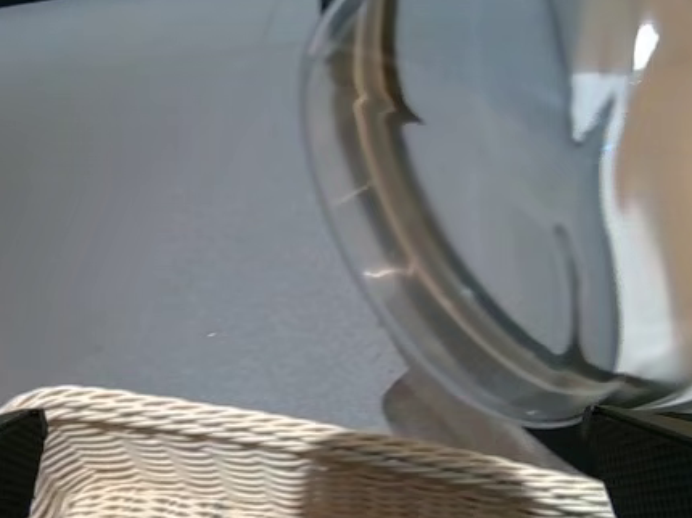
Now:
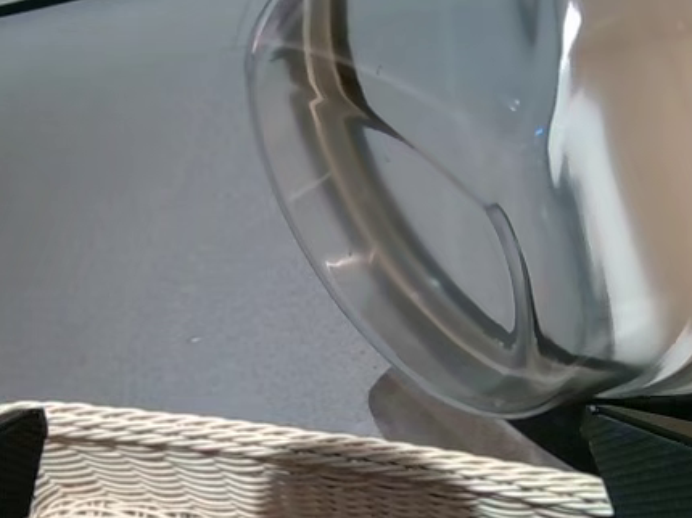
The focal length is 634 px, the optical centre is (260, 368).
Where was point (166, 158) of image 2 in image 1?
[188, 153]
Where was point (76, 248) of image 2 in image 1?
[95, 238]
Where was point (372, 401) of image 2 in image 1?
[386, 404]
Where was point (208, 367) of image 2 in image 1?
[224, 363]
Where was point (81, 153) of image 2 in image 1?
[103, 144]
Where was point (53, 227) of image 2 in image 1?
[73, 216]
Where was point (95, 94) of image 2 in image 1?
[119, 85]
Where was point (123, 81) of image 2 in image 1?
[147, 74]
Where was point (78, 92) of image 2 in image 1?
[102, 83]
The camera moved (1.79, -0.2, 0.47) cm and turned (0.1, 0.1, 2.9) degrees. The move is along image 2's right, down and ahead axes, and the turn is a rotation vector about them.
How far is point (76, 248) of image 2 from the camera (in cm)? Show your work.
In image 1: (95, 238)
Lens distortion: small
Corrected for the turn = (95, 238) rotated by (-0.1, -0.1, -2.9) degrees = (88, 248)
Disparity in x = 88 − 76 = 12 px
Pixels from centre = 88 − 260 = -172 px
Depth = (focal length × move right − pixels from centre × move ahead) / disparity = (634 × 1.79 − (-172) × 0.47) / 12 = (1134.86 − (-80.84)) / 12 = 1215.7 / 12 = 101.3 cm
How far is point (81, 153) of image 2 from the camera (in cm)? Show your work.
In image 1: (103, 144)
Lens distortion: small
Corrected for the turn = (103, 144) rotated by (-0.1, -0.1, -2.9) degrees = (91, 153)
Disparity in x = 91 − 81 = 10 px
Pixels from centre = 91 − 260 = -169 px
Depth = (focal length × move right − pixels from centre × move ahead) / disparity = (634 × 1.79 − (-169) × 0.47) / 10 = (1134.86 − (-79.43)) / 10 = 1214.29 / 10 = 121.4 cm
